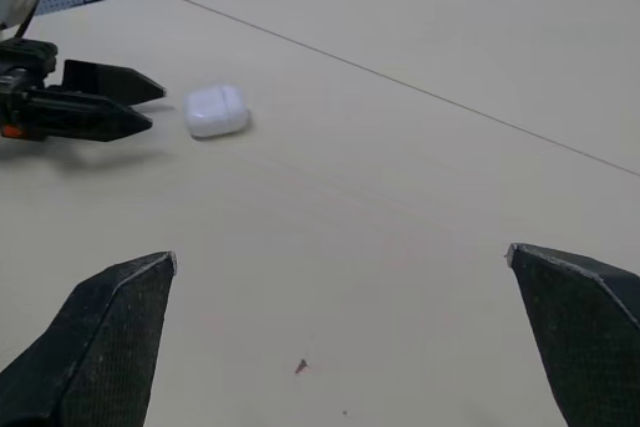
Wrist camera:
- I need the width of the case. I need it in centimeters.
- 4.4 cm
